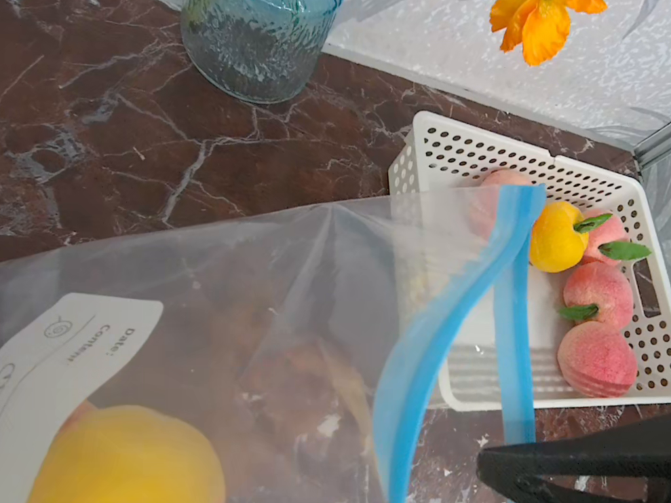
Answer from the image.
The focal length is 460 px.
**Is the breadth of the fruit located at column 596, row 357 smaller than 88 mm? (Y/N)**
Y

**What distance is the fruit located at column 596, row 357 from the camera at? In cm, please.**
46.5 cm

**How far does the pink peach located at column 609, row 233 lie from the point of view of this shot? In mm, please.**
549 mm

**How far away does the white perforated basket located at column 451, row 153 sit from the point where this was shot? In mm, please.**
483 mm

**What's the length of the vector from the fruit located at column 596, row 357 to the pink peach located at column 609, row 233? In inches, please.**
6.3 in

